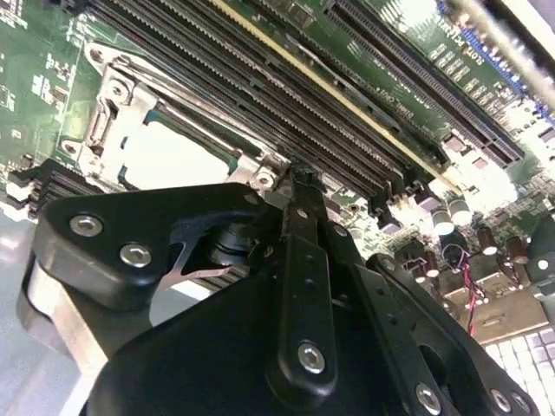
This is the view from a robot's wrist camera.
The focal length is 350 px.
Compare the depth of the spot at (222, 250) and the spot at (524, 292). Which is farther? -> spot at (524, 292)
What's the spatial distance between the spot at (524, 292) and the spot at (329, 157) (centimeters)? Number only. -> 11.3
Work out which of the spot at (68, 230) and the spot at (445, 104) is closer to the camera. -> spot at (68, 230)
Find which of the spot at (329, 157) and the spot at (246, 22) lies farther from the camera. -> spot at (329, 157)
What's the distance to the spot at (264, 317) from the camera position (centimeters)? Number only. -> 7.5
